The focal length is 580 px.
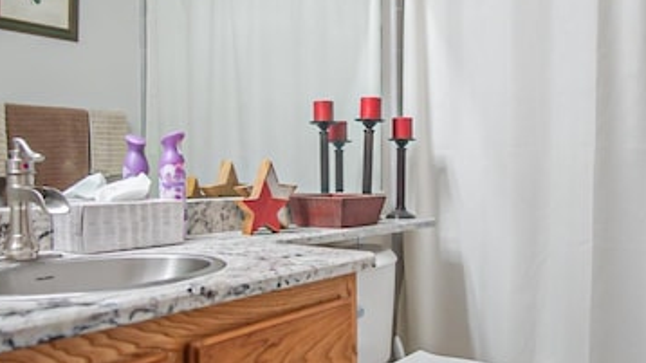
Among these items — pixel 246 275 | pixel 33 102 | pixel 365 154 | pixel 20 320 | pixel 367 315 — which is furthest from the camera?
pixel 365 154

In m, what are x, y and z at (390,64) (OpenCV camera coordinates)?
(0.27, -0.45, 2.23)

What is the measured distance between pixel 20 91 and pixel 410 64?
4.34 feet

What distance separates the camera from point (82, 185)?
1362 mm

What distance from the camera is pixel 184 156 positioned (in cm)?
164

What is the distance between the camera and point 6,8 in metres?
1.25

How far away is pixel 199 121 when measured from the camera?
1.66m

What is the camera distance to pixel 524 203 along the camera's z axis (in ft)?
6.39

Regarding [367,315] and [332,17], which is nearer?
[367,315]

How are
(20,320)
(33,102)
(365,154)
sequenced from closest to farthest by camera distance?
(20,320) < (33,102) < (365,154)

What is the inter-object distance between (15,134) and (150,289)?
2.03ft

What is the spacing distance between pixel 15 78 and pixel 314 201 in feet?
2.66

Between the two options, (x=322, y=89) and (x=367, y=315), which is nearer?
(x=367, y=315)

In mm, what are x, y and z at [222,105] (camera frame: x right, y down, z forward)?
(-287, -221, 1738)

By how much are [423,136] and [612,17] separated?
746 mm

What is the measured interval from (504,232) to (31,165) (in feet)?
4.78

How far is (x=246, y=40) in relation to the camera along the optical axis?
6.06ft

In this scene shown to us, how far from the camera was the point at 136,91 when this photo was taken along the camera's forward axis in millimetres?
1475

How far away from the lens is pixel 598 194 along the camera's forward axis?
1.79 m

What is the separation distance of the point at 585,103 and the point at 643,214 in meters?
0.39

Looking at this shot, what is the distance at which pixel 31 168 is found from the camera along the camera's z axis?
117 centimetres

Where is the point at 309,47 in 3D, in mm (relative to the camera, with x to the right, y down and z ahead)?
(-41, -458, 2014)

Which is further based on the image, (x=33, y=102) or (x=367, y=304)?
(x=367, y=304)
